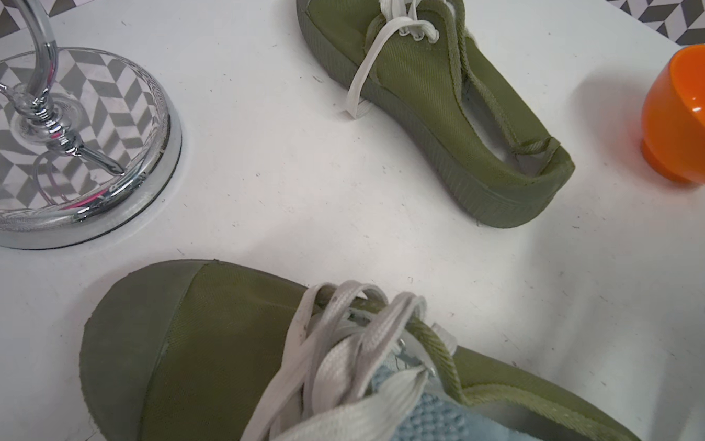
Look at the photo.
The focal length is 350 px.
The photo places the spot at pixel (x=325, y=223) at a depth of 23.8 centimetres.
The depth of the spot at pixel (x=495, y=344) is 22.2 centimetres.
The straight-line distance between the spot at pixel (x=191, y=54) and the spot at pixel (x=206, y=100) is 5.4 centimetres.
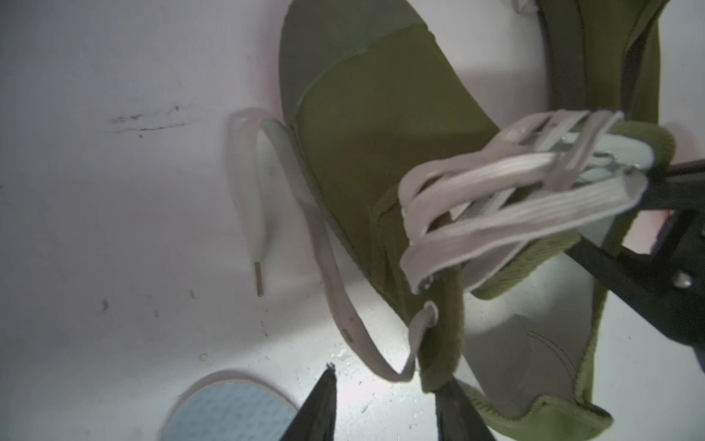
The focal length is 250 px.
The photo places the spot at pixel (x=313, y=199) at a depth of 13.9 centimetres.
The depth of the spot at pixel (x=336, y=136) is 12.2 centimetres.
The straight-line distance between the spot at pixel (x=634, y=425) and the spot at pixel (x=336, y=136) is 36.2 centimetres.
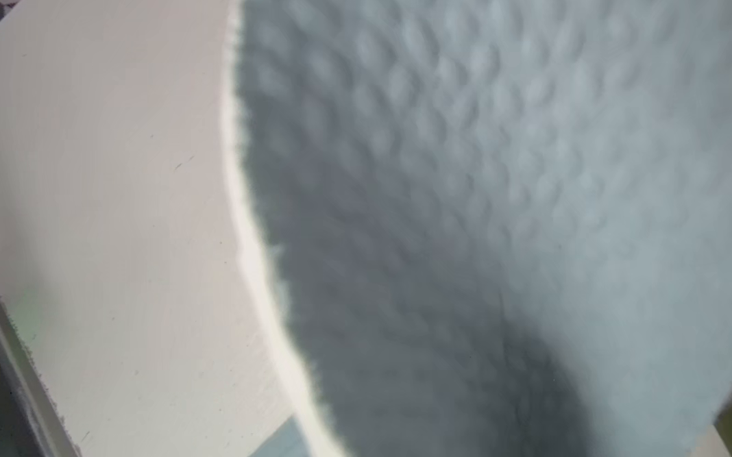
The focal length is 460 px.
The photo places the spot at pixel (x=50, y=34) at a depth of 47.3 centimetres.
The depth of the spot at pixel (x=96, y=231) is 38.4 centimetres.
The straight-line distance between the spot at pixel (x=23, y=307) and the spot at pixel (x=195, y=97) is 17.5 centimetres.
